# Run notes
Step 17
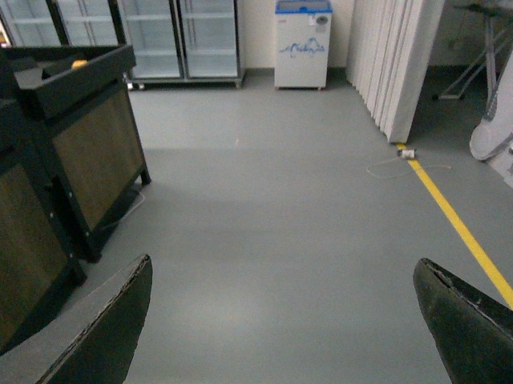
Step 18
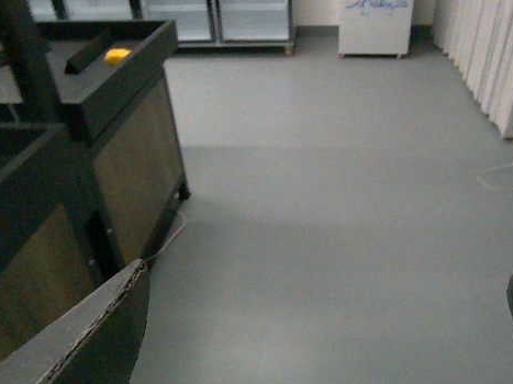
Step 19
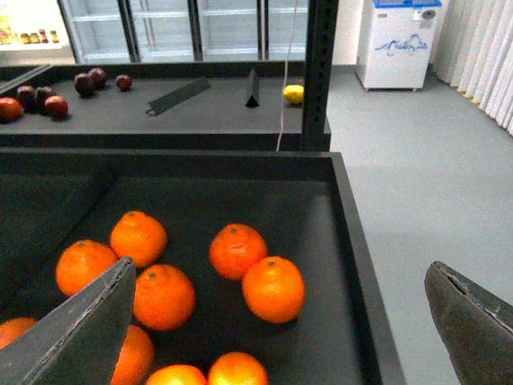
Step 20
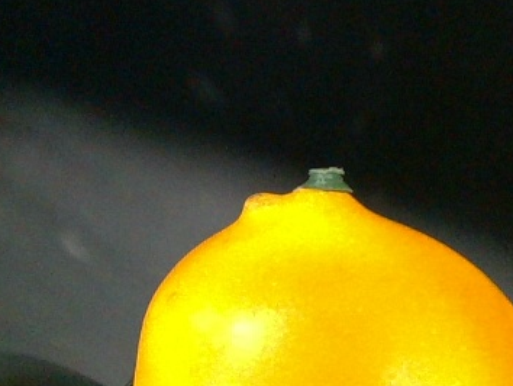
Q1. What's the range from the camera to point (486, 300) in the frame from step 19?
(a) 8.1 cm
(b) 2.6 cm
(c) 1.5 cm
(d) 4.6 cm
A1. (a)

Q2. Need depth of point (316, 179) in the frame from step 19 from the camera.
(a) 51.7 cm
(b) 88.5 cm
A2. (b)

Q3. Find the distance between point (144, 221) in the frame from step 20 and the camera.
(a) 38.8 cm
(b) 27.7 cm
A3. (b)

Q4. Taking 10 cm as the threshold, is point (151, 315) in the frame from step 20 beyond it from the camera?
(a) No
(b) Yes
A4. (a)

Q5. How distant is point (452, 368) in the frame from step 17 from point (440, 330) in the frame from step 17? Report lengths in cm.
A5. 0.9 cm.

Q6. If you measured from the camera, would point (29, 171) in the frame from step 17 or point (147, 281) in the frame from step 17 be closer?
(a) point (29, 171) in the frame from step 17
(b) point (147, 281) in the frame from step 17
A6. (b)

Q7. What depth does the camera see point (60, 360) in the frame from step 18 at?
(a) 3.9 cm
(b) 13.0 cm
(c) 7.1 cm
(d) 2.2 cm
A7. (c)

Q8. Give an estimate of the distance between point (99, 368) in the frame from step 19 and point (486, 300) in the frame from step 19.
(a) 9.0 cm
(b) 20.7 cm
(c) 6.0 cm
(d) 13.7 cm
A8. (a)

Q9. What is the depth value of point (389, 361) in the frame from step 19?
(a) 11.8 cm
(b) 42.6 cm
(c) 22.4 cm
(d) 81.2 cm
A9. (b)

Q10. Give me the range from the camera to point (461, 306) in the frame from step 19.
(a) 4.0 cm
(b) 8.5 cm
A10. (b)

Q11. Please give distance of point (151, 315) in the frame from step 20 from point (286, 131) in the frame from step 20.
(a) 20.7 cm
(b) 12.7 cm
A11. (a)

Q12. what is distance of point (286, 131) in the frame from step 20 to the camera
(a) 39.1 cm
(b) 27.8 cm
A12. (b)

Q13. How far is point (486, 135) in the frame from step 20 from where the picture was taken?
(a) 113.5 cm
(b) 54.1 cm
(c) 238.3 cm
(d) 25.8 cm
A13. (d)

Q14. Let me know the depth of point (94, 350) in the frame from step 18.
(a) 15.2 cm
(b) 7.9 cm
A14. (b)

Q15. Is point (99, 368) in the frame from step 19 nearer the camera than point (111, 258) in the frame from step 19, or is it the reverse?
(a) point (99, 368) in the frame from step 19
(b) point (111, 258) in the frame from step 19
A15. (a)

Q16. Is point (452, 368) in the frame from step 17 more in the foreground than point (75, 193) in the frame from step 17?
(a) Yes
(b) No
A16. (a)

